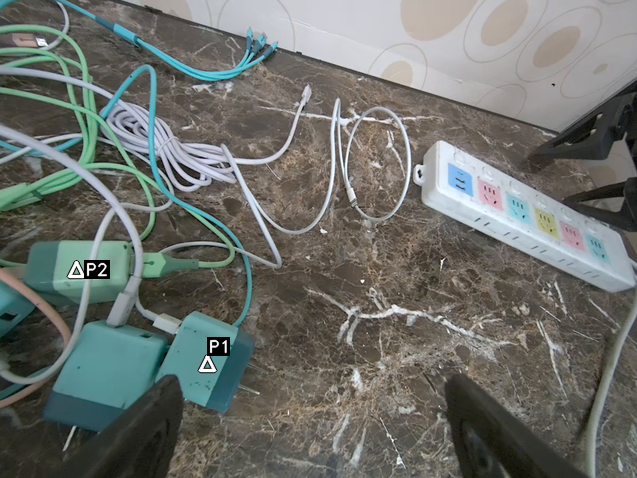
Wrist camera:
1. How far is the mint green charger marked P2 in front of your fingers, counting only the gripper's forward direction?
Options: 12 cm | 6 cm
6 cm
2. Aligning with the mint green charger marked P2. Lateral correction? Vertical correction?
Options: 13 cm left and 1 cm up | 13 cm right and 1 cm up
13 cm left and 1 cm up
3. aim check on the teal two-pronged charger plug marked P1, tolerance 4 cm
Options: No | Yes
No
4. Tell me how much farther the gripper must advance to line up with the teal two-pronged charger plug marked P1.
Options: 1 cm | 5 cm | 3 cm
5 cm
